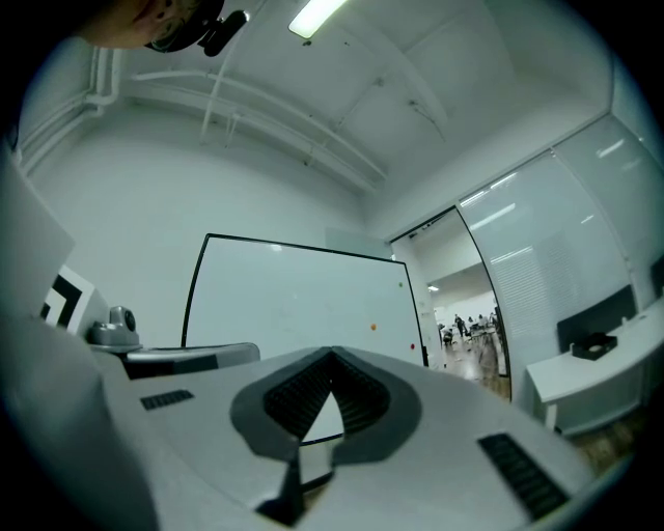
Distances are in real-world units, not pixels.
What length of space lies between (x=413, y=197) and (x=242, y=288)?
6.587 ft

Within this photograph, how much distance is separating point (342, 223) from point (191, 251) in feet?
5.293

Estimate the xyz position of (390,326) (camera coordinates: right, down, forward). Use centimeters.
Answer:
(31.3, 31.8, 79.8)

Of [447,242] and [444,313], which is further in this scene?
[444,313]

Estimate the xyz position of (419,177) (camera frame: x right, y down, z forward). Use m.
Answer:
(1.084, -1.134, 1.662)

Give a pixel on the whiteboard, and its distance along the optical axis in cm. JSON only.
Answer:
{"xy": [301, 301], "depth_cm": 66.0}

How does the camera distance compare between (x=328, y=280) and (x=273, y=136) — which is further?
(x=273, y=136)

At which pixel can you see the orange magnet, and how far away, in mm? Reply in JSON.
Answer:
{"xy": [374, 328], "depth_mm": 752}

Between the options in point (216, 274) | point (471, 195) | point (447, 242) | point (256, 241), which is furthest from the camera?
point (447, 242)

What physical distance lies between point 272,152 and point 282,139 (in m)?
0.228

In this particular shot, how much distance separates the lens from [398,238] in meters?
1.860

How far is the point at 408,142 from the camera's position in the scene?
1745 millimetres

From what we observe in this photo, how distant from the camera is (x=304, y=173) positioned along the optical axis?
1.837 meters

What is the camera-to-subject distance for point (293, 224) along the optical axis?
1.461 meters

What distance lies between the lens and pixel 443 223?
288.7 centimetres

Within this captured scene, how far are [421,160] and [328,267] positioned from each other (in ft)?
6.645

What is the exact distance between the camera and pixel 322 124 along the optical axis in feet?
4.671

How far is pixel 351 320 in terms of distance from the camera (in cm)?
71.8

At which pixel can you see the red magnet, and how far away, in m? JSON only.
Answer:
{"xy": [412, 346], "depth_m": 0.801}

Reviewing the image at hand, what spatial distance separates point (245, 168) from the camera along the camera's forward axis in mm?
1296
